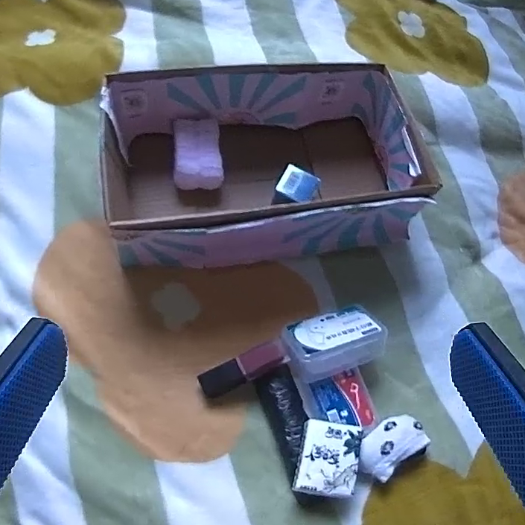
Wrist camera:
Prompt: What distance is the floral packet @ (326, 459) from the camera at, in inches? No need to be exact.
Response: It's 13 in away.

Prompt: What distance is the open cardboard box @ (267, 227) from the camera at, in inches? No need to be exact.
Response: It's 17 in away.

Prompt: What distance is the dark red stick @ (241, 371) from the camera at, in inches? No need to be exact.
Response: It's 15 in away.

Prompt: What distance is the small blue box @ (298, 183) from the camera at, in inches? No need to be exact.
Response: It's 19 in away.

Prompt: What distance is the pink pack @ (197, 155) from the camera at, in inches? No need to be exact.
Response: It's 19 in away.

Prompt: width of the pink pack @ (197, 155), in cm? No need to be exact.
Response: Just about 5 cm.

